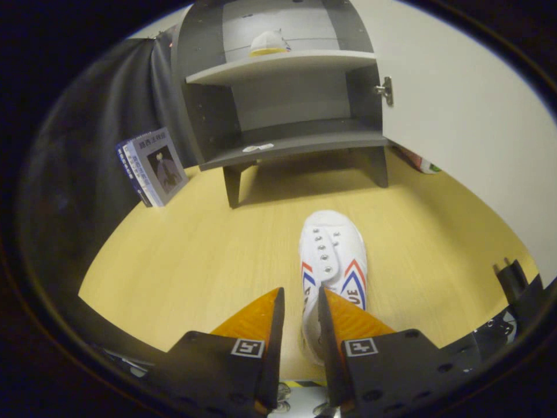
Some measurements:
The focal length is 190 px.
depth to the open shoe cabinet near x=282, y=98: 0.47 m
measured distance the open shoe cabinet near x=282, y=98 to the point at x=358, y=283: 0.56 m
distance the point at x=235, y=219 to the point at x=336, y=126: 0.34 m
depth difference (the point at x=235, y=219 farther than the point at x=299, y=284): 0.15 m
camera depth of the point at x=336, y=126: 0.41 m
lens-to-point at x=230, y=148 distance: 0.38 m
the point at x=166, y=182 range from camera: 0.52 m
